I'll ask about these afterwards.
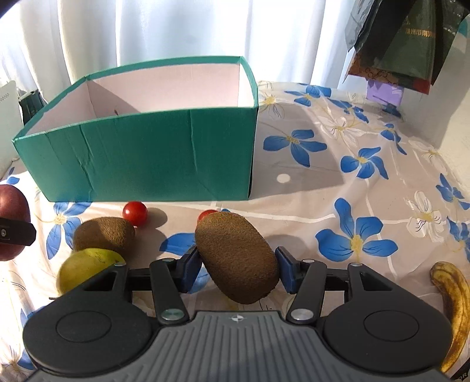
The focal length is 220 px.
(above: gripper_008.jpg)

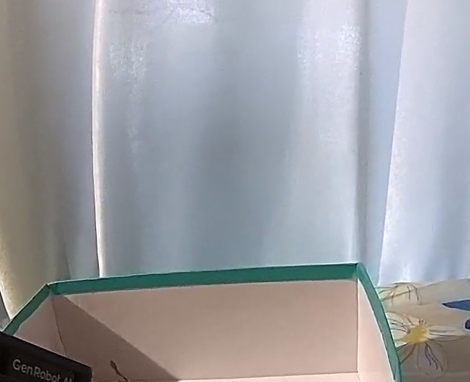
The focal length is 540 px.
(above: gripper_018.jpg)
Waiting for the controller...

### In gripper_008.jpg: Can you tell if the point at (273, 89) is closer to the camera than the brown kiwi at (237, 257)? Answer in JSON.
{"value": false}

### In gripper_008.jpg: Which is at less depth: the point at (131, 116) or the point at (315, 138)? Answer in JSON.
{"value": "point at (131, 116)"}

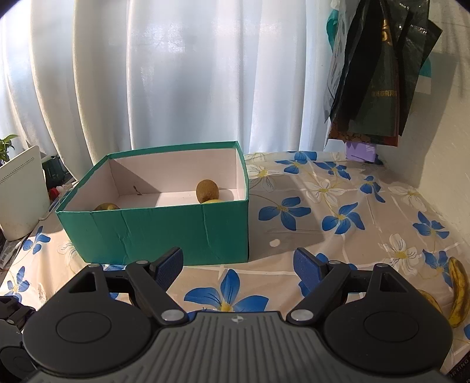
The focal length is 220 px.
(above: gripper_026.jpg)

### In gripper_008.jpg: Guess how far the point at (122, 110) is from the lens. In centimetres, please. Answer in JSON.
{"value_cm": 34.0}

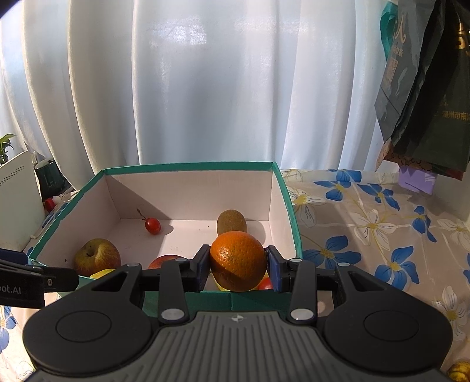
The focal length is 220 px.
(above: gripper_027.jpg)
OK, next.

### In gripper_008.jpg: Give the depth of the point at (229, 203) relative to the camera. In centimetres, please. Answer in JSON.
{"value_cm": 23.4}

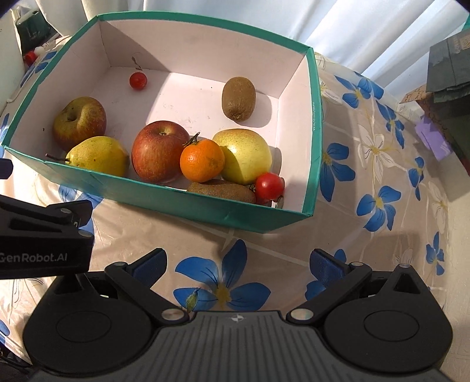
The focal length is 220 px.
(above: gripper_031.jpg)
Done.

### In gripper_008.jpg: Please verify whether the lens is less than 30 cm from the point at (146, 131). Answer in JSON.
{"value": true}

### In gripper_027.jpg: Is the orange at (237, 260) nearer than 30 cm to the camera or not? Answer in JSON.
{"value": true}

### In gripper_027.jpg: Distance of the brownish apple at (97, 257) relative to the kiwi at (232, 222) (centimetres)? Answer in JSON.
{"value_cm": 19.2}

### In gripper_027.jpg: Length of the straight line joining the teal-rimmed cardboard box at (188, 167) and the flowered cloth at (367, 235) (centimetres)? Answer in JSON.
{"value_cm": 31.2}

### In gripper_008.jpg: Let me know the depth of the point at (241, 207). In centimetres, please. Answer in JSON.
{"value_cm": 23.2}

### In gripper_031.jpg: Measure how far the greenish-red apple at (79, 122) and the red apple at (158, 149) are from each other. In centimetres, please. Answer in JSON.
{"value_cm": 10.2}

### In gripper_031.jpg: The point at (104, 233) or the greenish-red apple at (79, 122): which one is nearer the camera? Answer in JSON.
{"value": "greenish-red apple at (79, 122)"}

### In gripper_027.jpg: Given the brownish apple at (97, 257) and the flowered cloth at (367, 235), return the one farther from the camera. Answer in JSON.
{"value": "flowered cloth"}

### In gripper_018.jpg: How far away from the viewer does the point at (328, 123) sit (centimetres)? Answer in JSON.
{"value_cm": 60.6}

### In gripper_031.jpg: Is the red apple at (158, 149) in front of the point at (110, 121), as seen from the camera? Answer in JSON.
{"value": true}

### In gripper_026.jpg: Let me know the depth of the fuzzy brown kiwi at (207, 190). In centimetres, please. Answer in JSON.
{"value_cm": 40.6}

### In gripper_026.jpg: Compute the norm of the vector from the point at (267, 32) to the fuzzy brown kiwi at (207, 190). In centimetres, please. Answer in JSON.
{"value_cm": 42.8}

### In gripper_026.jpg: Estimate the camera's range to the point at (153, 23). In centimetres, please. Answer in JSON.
{"value_cm": 37.7}

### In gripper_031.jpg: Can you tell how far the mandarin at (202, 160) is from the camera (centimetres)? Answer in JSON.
{"value_cm": 18.1}

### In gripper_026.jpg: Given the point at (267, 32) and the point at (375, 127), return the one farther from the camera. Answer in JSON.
{"value": "point at (267, 32)"}

